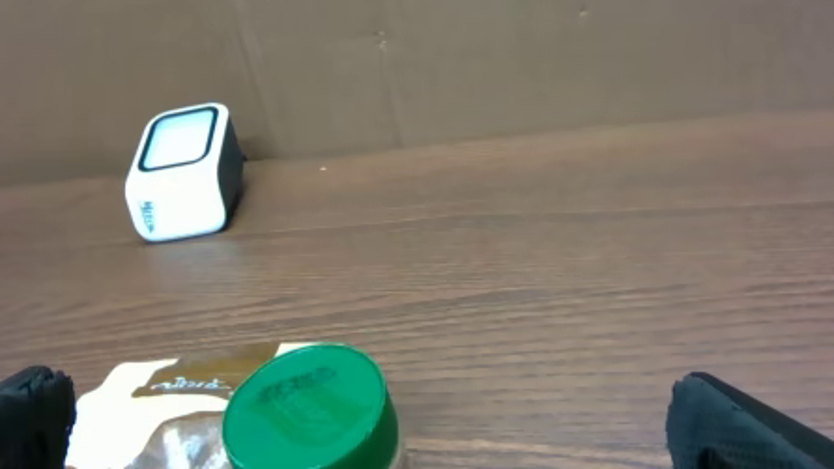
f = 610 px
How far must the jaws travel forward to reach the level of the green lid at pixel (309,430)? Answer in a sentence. The approach-axis offset between the TCP and the green lid at pixel (309,430) is 90 mm.
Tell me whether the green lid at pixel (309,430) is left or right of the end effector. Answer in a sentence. The green lid at pixel (309,430) is positioned to the gripper's left.
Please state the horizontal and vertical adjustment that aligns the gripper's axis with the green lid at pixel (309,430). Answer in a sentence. The alignment correction needed for the green lid at pixel (309,430) in the end effector's frame is 27 mm to the left and 104 mm down.
